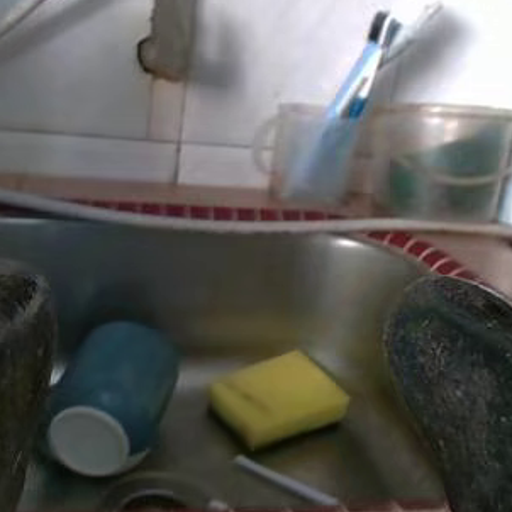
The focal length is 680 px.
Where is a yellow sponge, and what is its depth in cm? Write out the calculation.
Position in the image: (277, 399)
Endpoints: (220, 420), (333, 380)
Apparent size = sqrt((333 - 220)**2 + (420 - 380)**2) = 120 px
Real size ~ 9.8 cm
Depth = focal length * real size / apparent size = 680 * 9.8 / 120 = 55.5 cm
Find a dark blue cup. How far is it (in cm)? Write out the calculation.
Position in the image: (109, 395)
Endpoints: (80, 475), (138, 323)
Apparent size = sqrt((138 - 80)**2 + (475 - 323)**2) = 163 px
Real size ~ 11.2 cm
Depth = focal length * real size / apparent size = 680 * 11.2 / 163 = 46.7 cm
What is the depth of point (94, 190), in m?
0.545
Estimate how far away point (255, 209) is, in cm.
55.2
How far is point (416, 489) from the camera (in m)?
0.462
